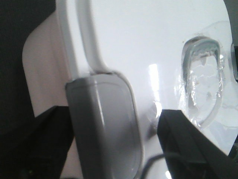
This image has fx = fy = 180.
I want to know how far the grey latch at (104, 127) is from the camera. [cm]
8.7
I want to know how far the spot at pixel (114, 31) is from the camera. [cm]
10.1
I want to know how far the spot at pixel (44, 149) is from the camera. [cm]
7.9
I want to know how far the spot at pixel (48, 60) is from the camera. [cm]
13.0
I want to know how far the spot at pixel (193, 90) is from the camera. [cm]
16.4
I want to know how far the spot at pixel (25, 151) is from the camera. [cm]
7.4
